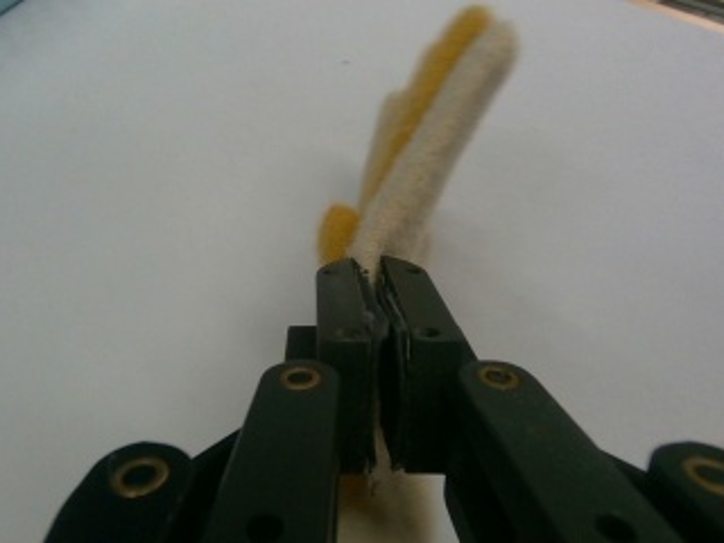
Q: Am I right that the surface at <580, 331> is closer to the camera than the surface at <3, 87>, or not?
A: yes
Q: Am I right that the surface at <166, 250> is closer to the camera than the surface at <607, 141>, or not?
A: yes
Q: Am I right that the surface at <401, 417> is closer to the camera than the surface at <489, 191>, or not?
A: yes
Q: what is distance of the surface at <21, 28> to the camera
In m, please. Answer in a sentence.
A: The distance between the lens and the surface at <21, 28> is 0.268 metres.
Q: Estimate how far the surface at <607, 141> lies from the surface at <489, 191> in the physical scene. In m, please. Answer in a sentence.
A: The distance from the surface at <489, 191> to the surface at <607, 141> is 0.066 metres.
